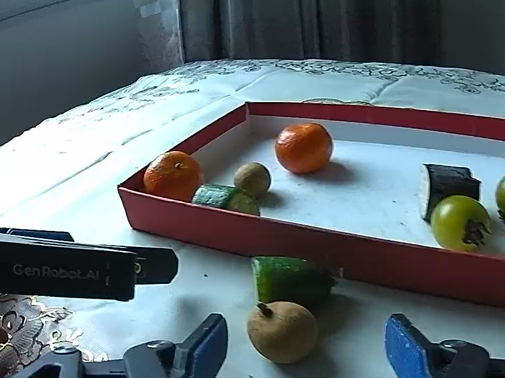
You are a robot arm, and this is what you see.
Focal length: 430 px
Not the length, the width: how wide is the small brown fruit at column 283, row 331?
=> Approx. 1.2 in
Nearer to camera: the red tray, or the green fruit at column 457, row 218?
=> The green fruit
Find the depth of the small brown fruit at column 283, row 331.
=> Approx. 6.9 in
